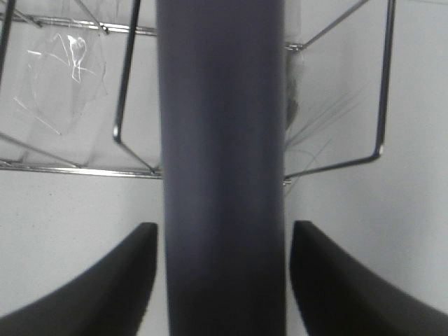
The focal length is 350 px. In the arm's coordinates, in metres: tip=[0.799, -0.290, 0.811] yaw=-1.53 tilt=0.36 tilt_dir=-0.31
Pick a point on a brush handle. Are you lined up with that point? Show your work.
Brush handle: at (220, 176)
Where the gripper would land: (224, 246)
Error right in the image ≈ -0.005 m
Error up in the image ≈ 0.025 m
Image right, in the arm's axes = (cos(yaw), sin(yaw)) = (cos(-1.53), sin(-1.53)) = (0.041, -0.999)
Image up, in the arm's axes = (-sin(yaw), cos(yaw)) = (0.999, 0.041)
Move = error right × image right + error up × image up = -0.005 × (0.041, -0.999) + 0.025 × (0.999, 0.041) = (0.025, 0.006) m
Goal = tip + move = (0.799, -0.290) + (0.025, 0.006) = (0.824, -0.284) m
Length of the move = √(0.025² + 0.006²) = 0.026 m
Lined up (within 0.02 m)? 0.026 ≥ 0.02, so no
